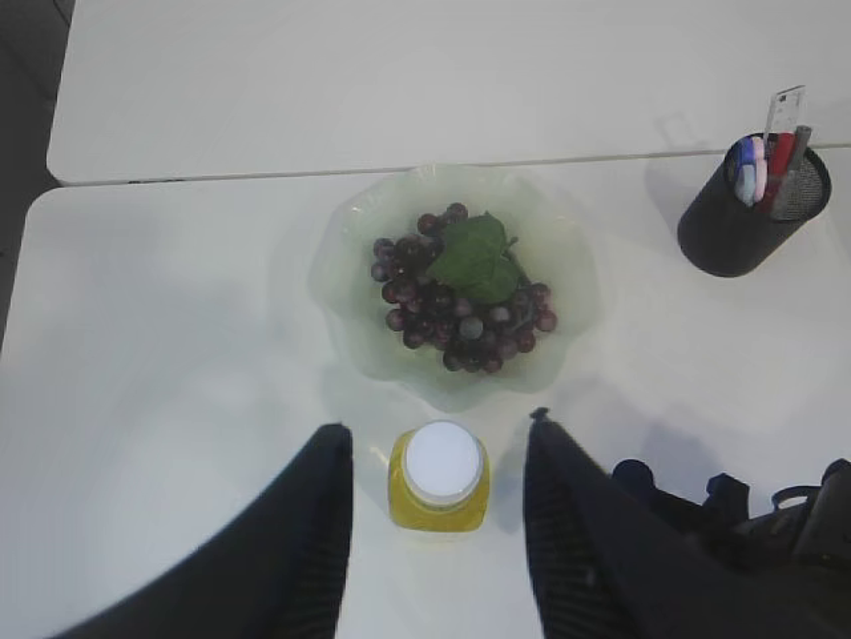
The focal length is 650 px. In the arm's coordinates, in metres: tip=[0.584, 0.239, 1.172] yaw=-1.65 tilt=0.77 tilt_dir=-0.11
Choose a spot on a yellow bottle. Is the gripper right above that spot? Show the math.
Yellow bottle: pixel (439, 489)
Going straight down, the gripper lands at: (410, 555)
Offset right in the picture: about 0.011 m
Offset up in the picture: about 0.023 m
Picture right, in the arm's axes = (cos(yaw), sin(yaw)) = (cos(-1.65), sin(-1.65)) = (-0.079, -0.997)
Picture up, in the arm's axes = (-sin(yaw), cos(yaw)) = (0.997, -0.079)
Move = offset right * picture right + offset up * picture up = 0.011 * (-0.079, -0.997) + 0.023 * (0.997, -0.079) = (0.022, -0.013) m
New position = tip + move = (0.584, 0.239) + (0.022, -0.013) = (0.606, 0.226) m
Length of the move = sqrt(0.022^2 + (-0.013)^2) = 0.026 m
Lined up (within 0.02 m)? 0.026 >= 0.02, so no
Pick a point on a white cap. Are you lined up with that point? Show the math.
White cap: pixel (444, 459)
Going straight down, the gripper lands at: (410, 555)
Offset right in the picture: about 0.014 m
Offset up in the picture: about 0.036 m
Picture right, in the arm's axes = (cos(yaw), sin(yaw)) = (cos(-1.65), sin(-1.65)) = (-0.079, -0.997)
Picture up, in the arm's axes = (-sin(yaw), cos(yaw)) = (0.997, -0.079)
Move = offset right * picture right + offset up * picture up = 0.014 * (-0.079, -0.997) + 0.036 * (0.997, -0.079) = (0.035, -0.017) m
New position = tip + move = (0.584, 0.239) + (0.035, -0.017) = (0.619, 0.222) m
Length of the move = sqrt(0.035^2 + (-0.017)^2) = 0.039 m
Lined up (within 0.02 m)? 0.039 >= 0.02, so no
